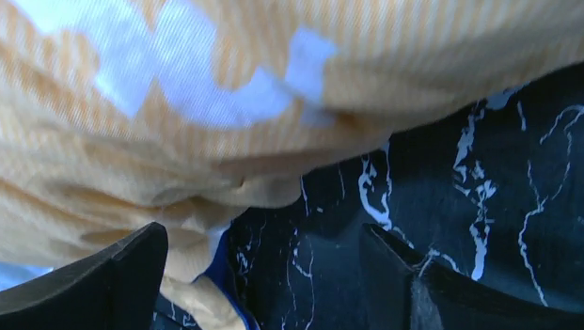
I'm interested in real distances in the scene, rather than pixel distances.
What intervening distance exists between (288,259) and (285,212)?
32 millimetres

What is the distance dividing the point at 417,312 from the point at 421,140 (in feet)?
0.407

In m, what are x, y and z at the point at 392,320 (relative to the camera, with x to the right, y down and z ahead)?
(0.026, 0.040, 0.103)

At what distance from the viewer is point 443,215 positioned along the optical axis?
194 millimetres

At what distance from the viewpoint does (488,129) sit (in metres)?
0.177

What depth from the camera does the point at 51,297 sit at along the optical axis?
76 mm

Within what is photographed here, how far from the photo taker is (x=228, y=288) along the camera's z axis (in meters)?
0.306

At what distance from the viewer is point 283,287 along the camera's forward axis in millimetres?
271

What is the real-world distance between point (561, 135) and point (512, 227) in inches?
1.66

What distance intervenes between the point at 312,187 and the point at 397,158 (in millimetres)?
58

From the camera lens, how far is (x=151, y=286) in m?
0.128

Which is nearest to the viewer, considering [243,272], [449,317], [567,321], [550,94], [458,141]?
[567,321]

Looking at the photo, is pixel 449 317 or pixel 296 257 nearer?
pixel 449 317

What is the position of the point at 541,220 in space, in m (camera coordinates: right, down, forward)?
(0.102, 0.023, 0.167)

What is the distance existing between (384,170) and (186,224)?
10.3cm

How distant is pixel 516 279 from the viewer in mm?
176

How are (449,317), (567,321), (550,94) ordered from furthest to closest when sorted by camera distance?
(550,94)
(449,317)
(567,321)

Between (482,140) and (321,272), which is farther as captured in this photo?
(321,272)

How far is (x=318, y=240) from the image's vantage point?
0.246m

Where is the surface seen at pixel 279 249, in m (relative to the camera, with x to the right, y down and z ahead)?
(-0.008, 0.056, 0.269)

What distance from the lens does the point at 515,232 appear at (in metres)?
0.174

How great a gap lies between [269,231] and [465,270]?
0.128m

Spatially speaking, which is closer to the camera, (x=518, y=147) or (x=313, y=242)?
(x=518, y=147)
